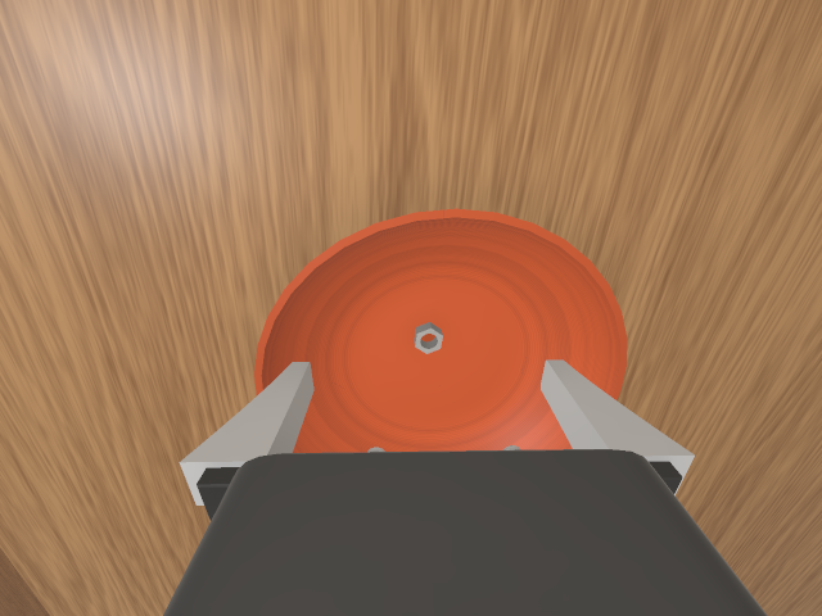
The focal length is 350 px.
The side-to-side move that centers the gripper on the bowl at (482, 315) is 2.9 cm right.
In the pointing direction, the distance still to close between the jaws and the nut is 3.2 cm.
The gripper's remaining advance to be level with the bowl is 3.5 cm.
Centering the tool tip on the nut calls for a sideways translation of 0.5 cm right.
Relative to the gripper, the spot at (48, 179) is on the left.
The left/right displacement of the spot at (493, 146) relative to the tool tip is 2.8 cm right.
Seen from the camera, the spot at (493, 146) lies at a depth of 14.3 cm.
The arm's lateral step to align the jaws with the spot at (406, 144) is 0.8 cm left.
